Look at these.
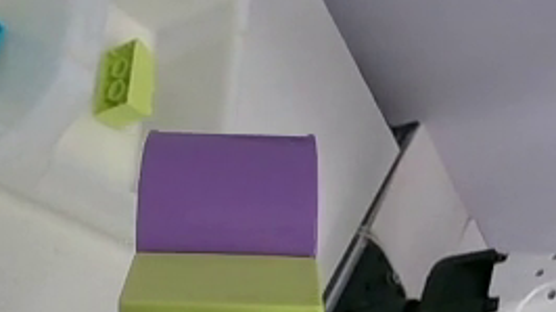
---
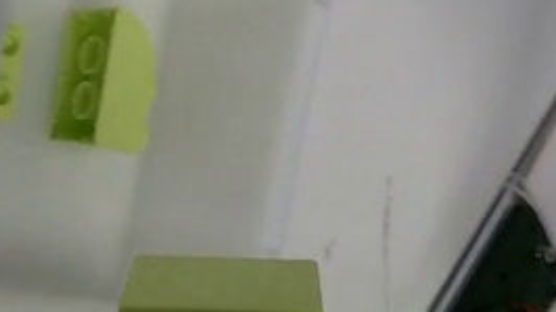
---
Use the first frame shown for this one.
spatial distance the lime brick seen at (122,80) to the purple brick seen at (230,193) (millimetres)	396
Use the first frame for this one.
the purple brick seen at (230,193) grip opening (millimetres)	31
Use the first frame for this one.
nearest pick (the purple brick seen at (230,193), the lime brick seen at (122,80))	purple brick
